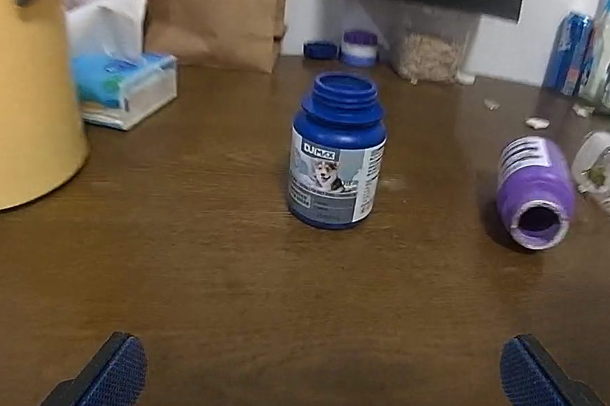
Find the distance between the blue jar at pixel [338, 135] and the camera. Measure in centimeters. 25.7 centimeters
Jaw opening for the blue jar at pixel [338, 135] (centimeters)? 5.9 centimeters
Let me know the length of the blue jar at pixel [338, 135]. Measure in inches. 4.2 inches
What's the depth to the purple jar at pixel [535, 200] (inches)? 10.5 inches
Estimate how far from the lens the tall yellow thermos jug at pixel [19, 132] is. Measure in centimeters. 25.1 centimeters
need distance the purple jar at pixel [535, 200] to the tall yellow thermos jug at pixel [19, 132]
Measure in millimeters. 379 millimeters
